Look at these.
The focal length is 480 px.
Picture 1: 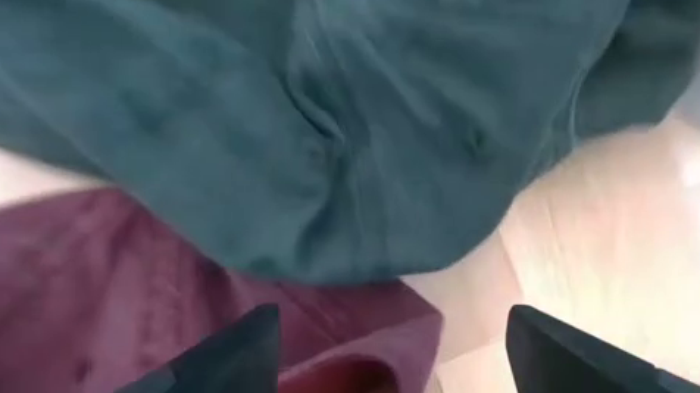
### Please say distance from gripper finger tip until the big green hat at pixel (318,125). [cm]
About 7.9 cm from the big green hat at pixel (318,125).

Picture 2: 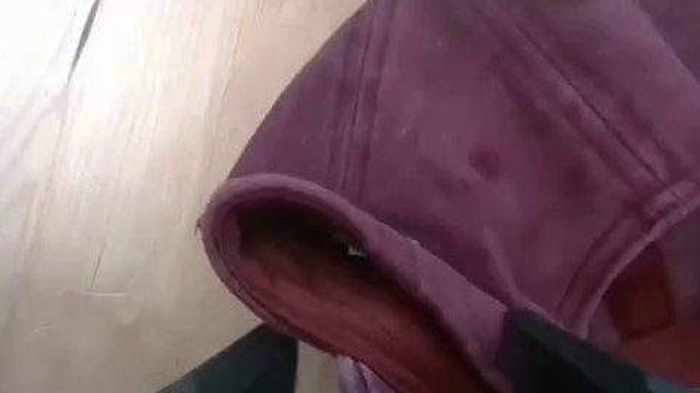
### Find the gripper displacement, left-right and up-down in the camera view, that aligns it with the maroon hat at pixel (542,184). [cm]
Move 3.8 cm right and 3.1 cm up.

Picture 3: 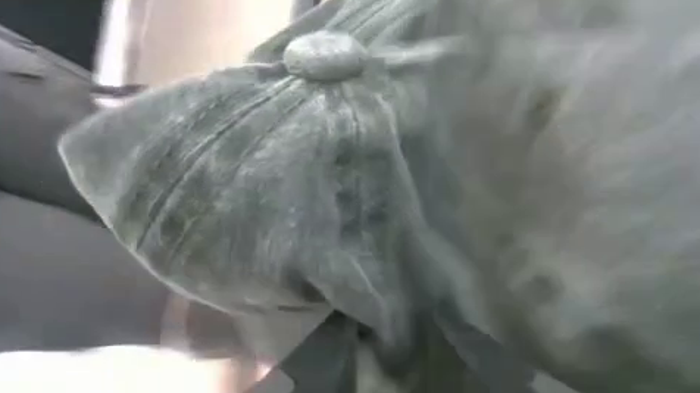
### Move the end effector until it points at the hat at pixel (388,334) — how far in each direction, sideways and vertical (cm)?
The move is 0.1 cm left and 0.4 cm up.

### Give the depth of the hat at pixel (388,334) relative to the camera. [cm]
Roughly 10.1 cm from the viewpoint.

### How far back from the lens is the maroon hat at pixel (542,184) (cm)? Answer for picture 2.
Around 11.8 cm.

